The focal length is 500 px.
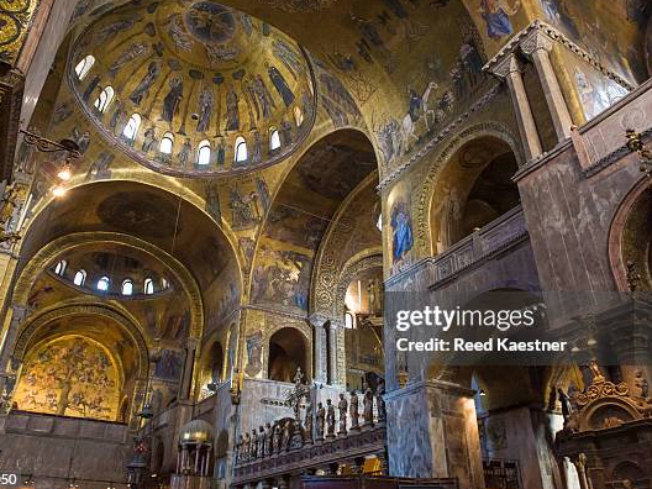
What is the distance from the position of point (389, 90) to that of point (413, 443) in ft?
28.4

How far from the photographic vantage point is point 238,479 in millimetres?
15483

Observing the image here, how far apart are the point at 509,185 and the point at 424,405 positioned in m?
7.27

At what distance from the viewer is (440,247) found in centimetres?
1093

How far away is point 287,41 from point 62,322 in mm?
18917

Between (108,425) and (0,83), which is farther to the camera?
(108,425)

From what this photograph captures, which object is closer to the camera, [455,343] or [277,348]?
[455,343]

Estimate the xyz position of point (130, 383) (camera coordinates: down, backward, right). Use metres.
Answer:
(7.59, -27.07, -10.70)

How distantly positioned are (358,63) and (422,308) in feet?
22.8

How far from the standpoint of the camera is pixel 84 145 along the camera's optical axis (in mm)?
17159

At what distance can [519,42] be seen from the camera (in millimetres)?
9173

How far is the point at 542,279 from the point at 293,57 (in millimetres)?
12776

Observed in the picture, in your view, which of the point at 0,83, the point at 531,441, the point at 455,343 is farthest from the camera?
the point at 531,441

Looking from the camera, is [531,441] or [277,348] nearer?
[531,441]

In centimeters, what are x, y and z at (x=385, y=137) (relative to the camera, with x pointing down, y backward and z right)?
(-286, -1344, 160)

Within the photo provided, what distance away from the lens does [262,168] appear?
18964 mm

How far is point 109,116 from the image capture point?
18001mm

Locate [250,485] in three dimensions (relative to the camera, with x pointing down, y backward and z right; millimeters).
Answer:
(7344, -15165, -2316)

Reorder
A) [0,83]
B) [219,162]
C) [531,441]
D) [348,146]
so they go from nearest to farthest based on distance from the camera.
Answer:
[0,83] → [531,441] → [348,146] → [219,162]

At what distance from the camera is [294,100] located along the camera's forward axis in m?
18.1

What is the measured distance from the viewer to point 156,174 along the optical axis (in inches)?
746

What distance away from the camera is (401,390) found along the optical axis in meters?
9.77

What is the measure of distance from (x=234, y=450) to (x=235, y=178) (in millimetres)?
9838
